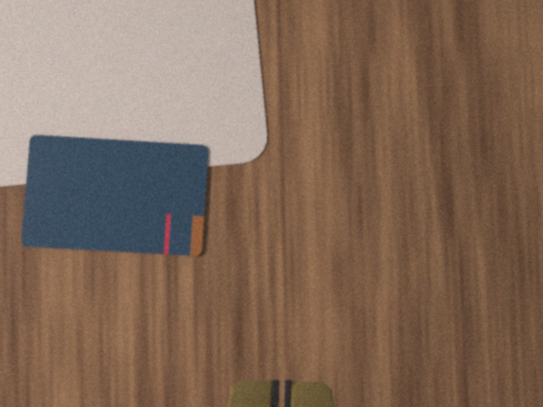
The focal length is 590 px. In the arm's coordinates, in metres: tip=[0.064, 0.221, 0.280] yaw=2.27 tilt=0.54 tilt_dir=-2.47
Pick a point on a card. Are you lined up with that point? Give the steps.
Card: at (115, 195)
Where the gripper would land: (279, 278)
Offset right in the image ≈ -0.080 m
Offset up in the image ≈ 0.039 m
Image right, in the arm's axes = (cos(yaw), sin(yaw)) = (cos(2.27), sin(2.27)) = (-0.644, 0.765)
Image up, in the arm's axes = (-sin(yaw), cos(yaw)) = (-0.765, -0.644)
Move = offset right · image right + offset up · image up = -0.080 · (-0.644, 0.765) + 0.039 · (-0.765, -0.644) = (0.022, -0.086) m
New position = tip + move = (0.064, 0.221) + (0.022, -0.086) = (0.086, 0.135) m
Length of the move = √(0.022² + (-0.086)²) = 0.089 m
Lined up (within 0.02 m)? 0.089 ≥ 0.02, so no
